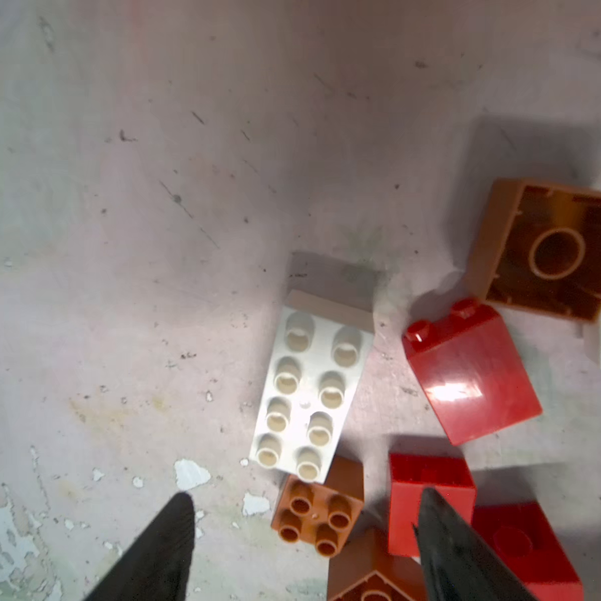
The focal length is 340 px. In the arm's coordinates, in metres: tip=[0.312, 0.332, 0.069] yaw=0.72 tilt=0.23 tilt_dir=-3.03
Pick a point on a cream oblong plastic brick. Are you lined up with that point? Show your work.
Cream oblong plastic brick: at (324, 334)
Where the gripper would land: (314, 423)
Gap right in the picture ~ 0.003 m
Gap up in the picture ~ 0.032 m
Picture right, in the arm's axes = (cos(yaw), sin(yaw)) = (cos(0.72), sin(0.72)) = (0.752, 0.659)
Picture up, in the arm's axes = (-sin(yaw), cos(yaw)) = (-0.659, 0.752)
Move = gap right * picture right + gap up * picture up = 0.003 * (0.752, 0.659) + 0.032 * (-0.659, 0.752) = (-0.019, 0.026) m
Target = tip + move = (0.312, 0.332) + (-0.019, 0.026) = (0.293, 0.358) m
Length of the move = sqrt((-0.019)**2 + 0.026**2) = 0.032 m
Lined up (within 0.02 m)? 0.032 >= 0.02, so no
